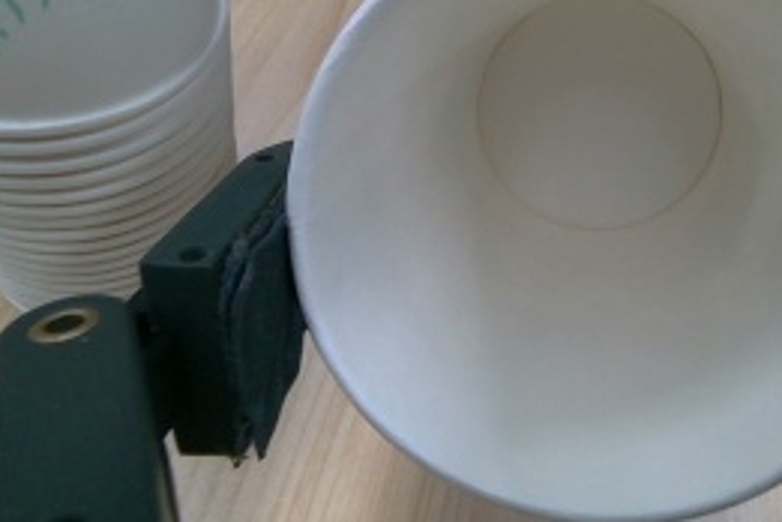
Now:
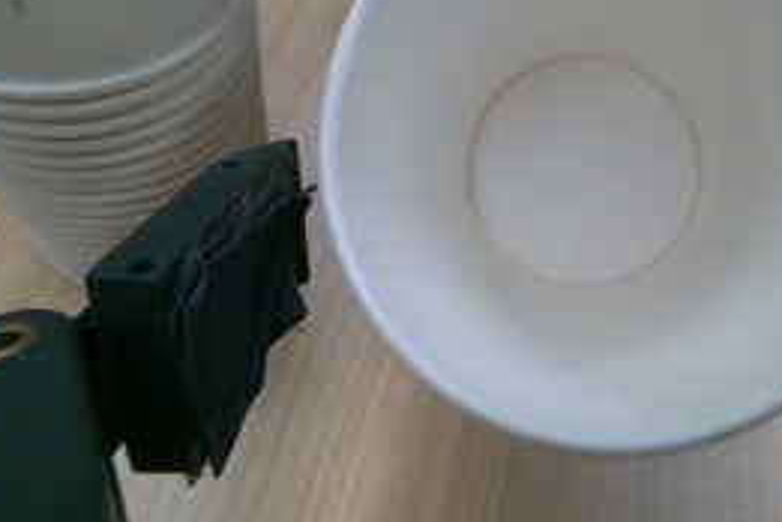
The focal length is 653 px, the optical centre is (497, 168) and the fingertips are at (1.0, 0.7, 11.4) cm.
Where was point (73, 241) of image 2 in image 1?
[31, 277]
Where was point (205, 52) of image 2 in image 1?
[178, 92]
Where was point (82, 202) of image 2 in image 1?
[43, 238]
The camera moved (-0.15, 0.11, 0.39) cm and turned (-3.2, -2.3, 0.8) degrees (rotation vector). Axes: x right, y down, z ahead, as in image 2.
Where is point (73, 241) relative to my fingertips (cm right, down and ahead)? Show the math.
Same point in image 1: (31, 277)
Lens distortion: small
Corrected for the turn = (31, 277) rotated by (3.2, 2.3, -0.8) degrees = (74, 243)
Shift in y = 243 - 241 = 2 px, too small to triangulate
Depth by eye ≈ 16.7 cm
Right of the camera ≈ -11.0 cm
Down from the camera ≈ 1.9 cm
From the fingertips = (right, down, depth) - fingertips = (-11.0, 1.9, 16.7) - (1.0, 0.7, 11.4) = (-12.0, 1.2, 5.3) cm
Between the fingers? no
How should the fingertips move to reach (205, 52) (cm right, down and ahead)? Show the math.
Same point in image 1: (178, 92)
Lens distortion: small
Corrected for the turn = (178, 92) rotated by (3.2, 2.3, -0.8) degrees = (206, 61)
Shift in y = 61 - 52 = 9 px, too small to triangulate
Depth by eye ≈ 13.6 cm
Right of the camera = (x - centre x) × depth / focal length = (205 - 497) × 13.6 / 653 = -6.1 cm
Down from the camera = (y - centre y) × depth / focal length = (52 - 168) × 13.6 / 653 = -2.4 cm
From the fingertips = (right, down, depth) - fingertips = (-6.1, -2.4, 13.6) - (1.0, 0.7, 11.4) = (-7.1, -3.1, 2.2) cm
Between the fingers? no
